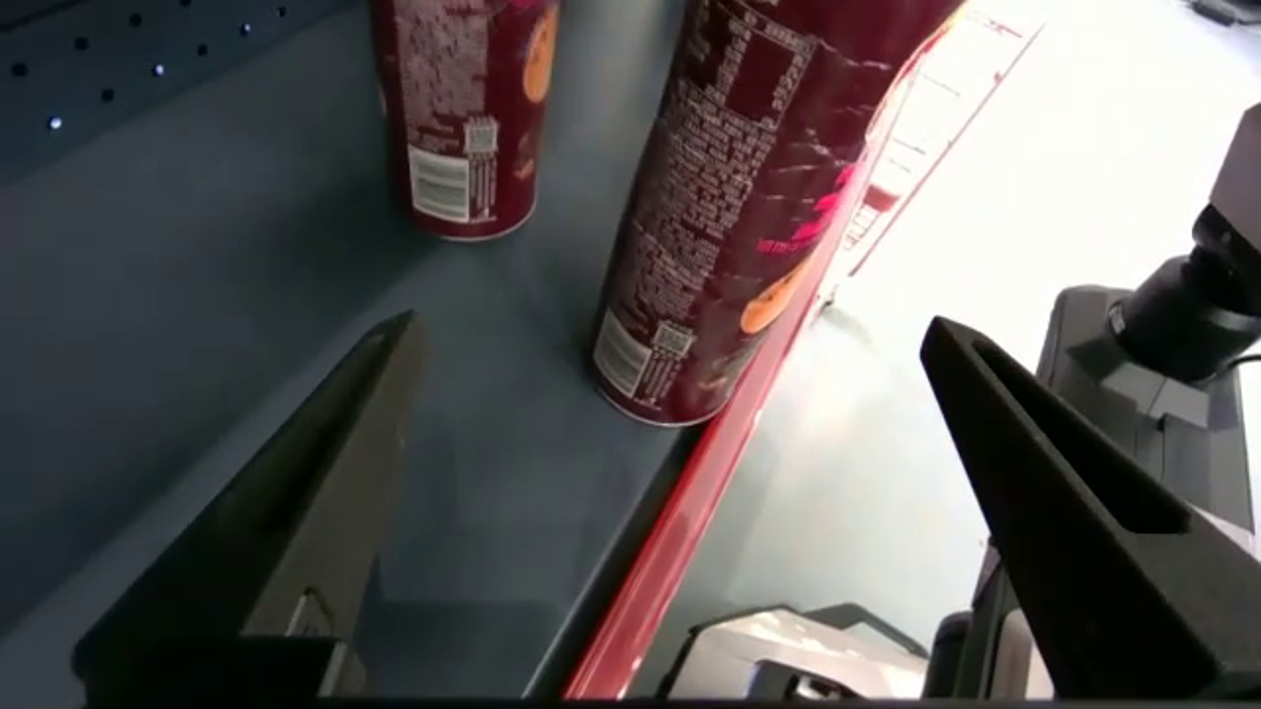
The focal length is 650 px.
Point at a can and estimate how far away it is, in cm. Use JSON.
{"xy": [785, 67], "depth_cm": 13.7}
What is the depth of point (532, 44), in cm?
23.4
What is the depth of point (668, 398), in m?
0.244
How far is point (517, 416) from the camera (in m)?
0.249
